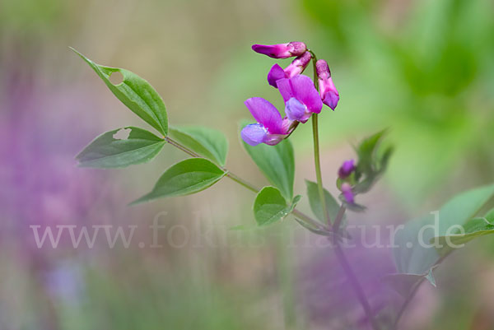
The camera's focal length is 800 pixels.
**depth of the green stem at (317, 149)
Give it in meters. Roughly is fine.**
about 0.23 m

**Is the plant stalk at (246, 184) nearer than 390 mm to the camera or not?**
yes

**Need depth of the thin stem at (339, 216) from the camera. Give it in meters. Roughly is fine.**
about 0.24 m

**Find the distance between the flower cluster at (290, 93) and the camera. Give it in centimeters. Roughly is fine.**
about 24 cm

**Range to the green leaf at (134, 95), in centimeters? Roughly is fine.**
about 24 cm

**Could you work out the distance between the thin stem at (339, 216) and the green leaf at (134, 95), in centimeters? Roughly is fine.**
about 7 cm

